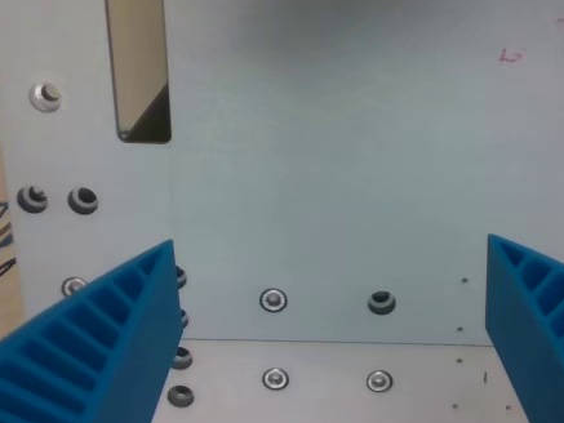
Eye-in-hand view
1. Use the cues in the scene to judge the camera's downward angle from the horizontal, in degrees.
about 67°
